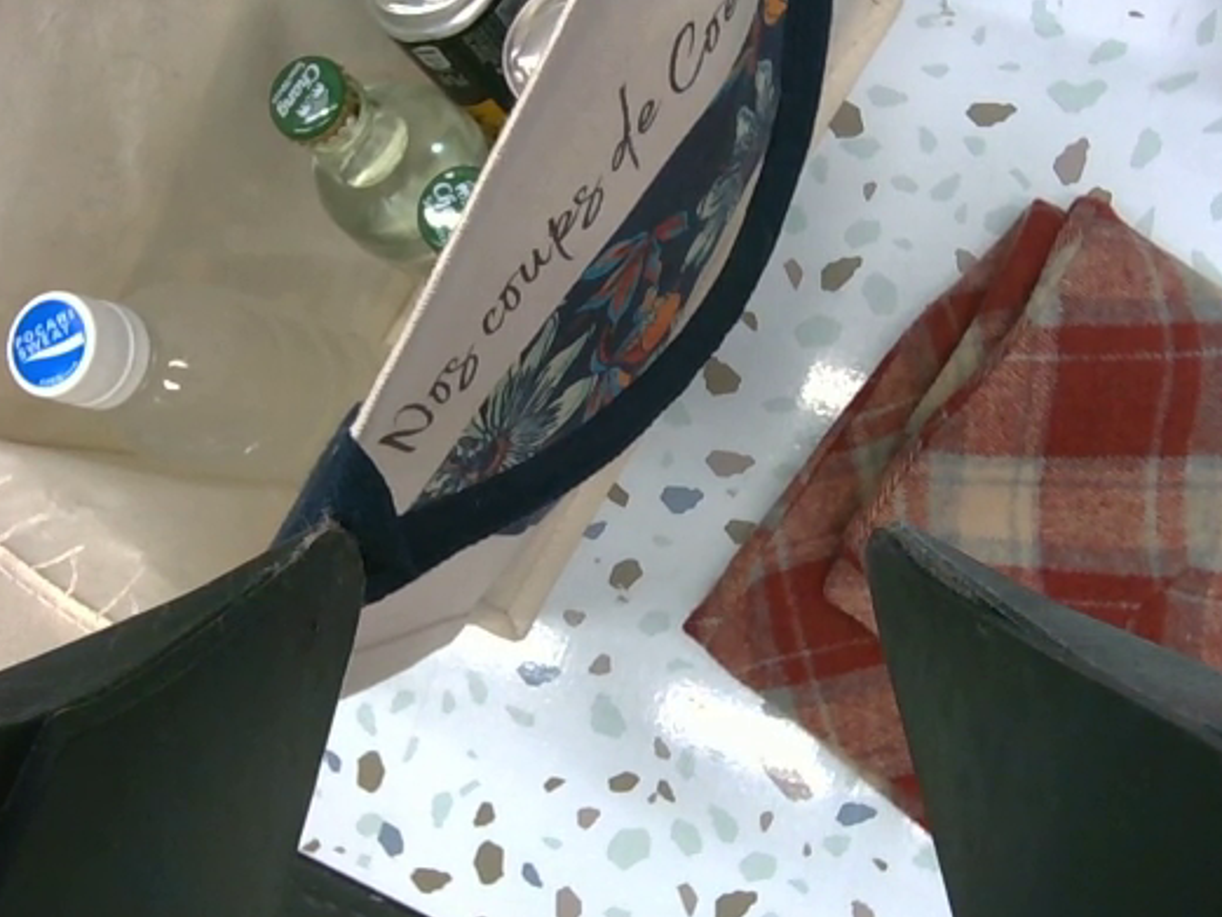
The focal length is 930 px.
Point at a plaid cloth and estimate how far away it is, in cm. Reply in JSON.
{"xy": [1087, 418], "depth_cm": 33.4}
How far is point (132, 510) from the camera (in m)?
0.25
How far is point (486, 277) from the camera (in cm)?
20.0
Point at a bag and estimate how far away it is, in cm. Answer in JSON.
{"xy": [76, 19], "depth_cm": 26.1}
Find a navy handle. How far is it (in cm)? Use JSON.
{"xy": [348, 493], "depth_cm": 17.6}
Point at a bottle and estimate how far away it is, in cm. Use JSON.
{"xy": [378, 141], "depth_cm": 30.2}
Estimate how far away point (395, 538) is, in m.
0.19
